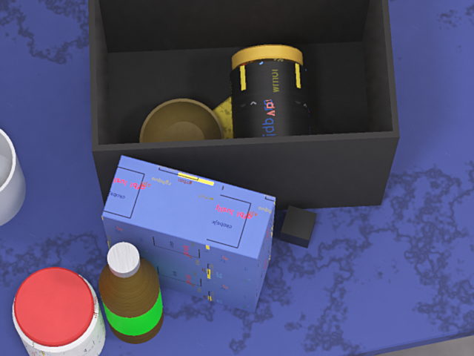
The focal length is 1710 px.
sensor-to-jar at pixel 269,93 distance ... 1.79 m
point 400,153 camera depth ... 1.90 m
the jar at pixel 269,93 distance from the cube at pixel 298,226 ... 0.15 m
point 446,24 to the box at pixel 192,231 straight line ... 0.47 m
